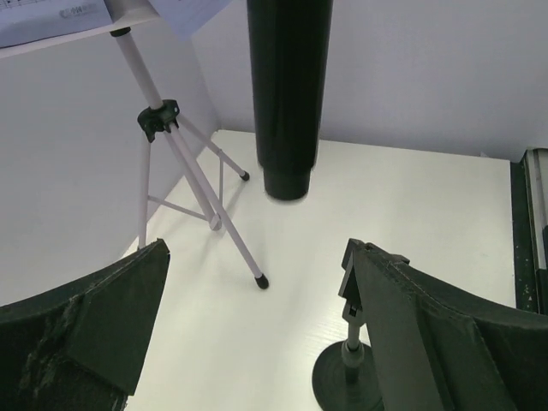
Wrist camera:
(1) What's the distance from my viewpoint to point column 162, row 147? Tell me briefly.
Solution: Around 76.5 centimeters.
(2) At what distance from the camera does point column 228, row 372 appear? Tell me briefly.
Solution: 50.8 centimeters or so.
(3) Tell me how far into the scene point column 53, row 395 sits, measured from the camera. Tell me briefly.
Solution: Close to 7.4 centimeters.
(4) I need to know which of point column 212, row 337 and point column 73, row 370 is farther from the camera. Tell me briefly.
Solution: Probably point column 212, row 337.
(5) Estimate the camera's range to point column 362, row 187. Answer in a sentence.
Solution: The depth is 70.7 centimeters.
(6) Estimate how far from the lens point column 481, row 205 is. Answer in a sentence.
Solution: I'd estimate 62.6 centimeters.
